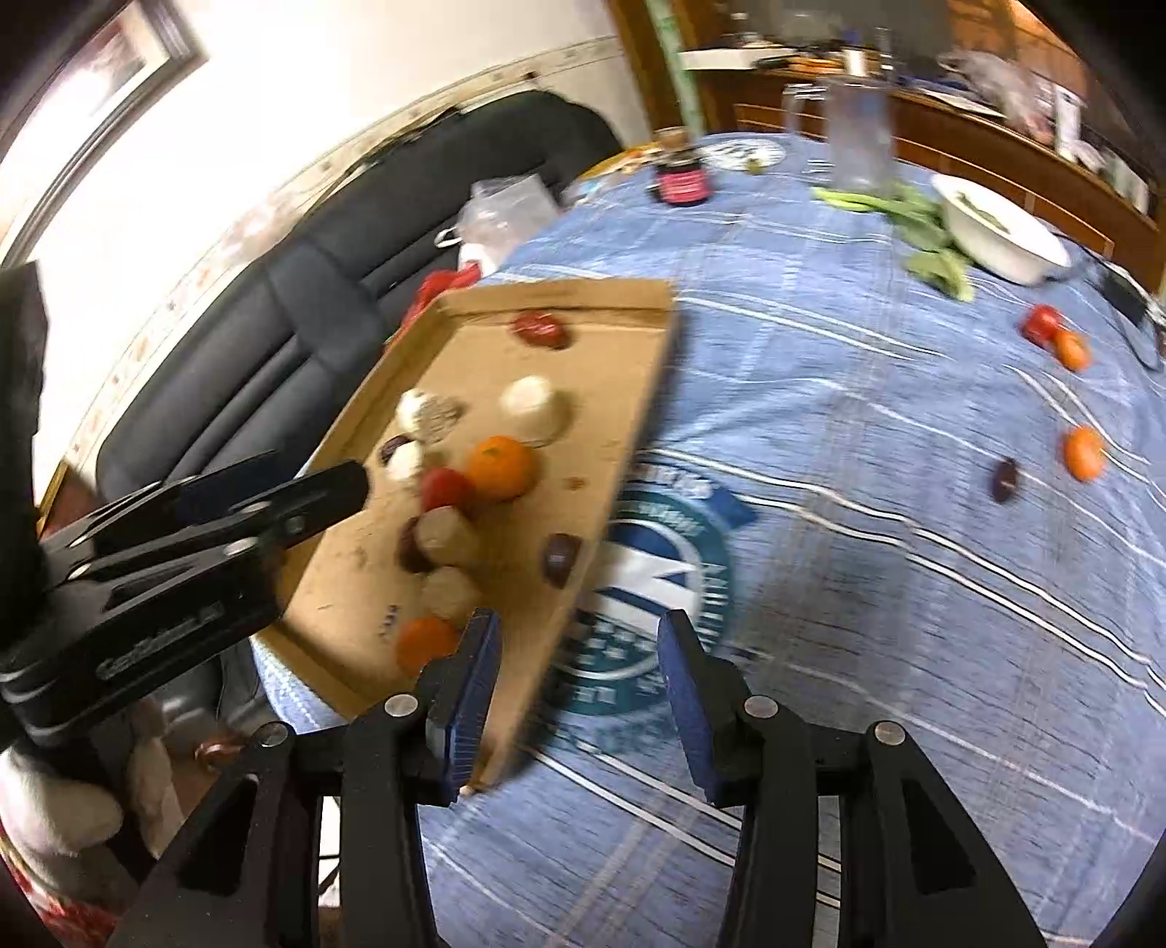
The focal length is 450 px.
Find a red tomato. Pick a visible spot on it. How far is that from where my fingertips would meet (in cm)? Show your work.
Where the fingertips would meet: pixel (579, 626), depth ≈ 12.9 cm
Red tomato: pixel (443, 485), depth ≈ 23.4 cm
Forward = object depth - fingertip depth = 23.4 - 12.9 = 10.5 cm
Right of the fingertips ≈ -7.2 cm
Down from the fingertips ≈ -4.6 cm
Distance = √(forward² + right² + down²) = √(10.5² + (-7.2)² + (-4.6)²) = 13.5 cm
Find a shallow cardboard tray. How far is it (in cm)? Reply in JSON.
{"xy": [342, 580], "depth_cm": 25.3}
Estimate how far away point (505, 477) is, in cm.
23.1
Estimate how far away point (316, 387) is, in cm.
93.0
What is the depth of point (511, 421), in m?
0.248
